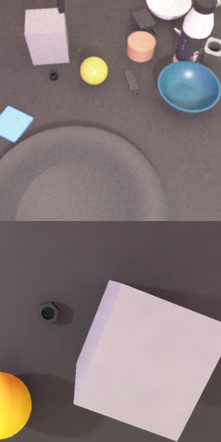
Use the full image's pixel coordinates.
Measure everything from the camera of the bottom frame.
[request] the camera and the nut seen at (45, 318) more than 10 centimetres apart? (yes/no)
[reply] yes
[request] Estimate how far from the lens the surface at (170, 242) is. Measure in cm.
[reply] 20.6 centimetres
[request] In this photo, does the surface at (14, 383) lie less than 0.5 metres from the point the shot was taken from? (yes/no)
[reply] yes
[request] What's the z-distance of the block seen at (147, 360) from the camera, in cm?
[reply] 14.5 centimetres
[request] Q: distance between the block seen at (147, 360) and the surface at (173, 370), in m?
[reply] 0.013 metres
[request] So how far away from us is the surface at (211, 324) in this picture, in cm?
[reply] 14.5 centimetres
